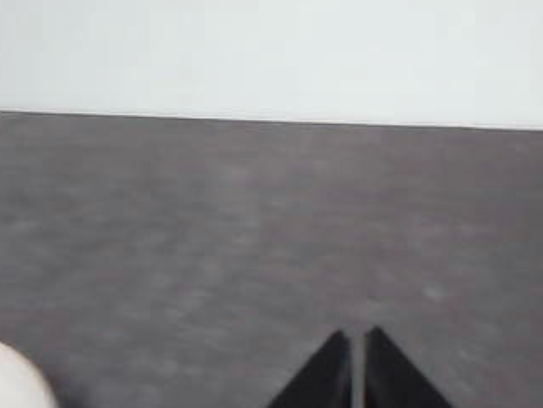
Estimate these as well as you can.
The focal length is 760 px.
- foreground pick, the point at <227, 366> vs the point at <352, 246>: The point at <227, 366>
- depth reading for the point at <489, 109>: 27.8 inches
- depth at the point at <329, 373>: 4.2 inches
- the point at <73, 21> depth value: 30.7 inches
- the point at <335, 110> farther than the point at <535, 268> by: 9.4 inches
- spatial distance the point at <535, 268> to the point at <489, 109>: 9.4 inches
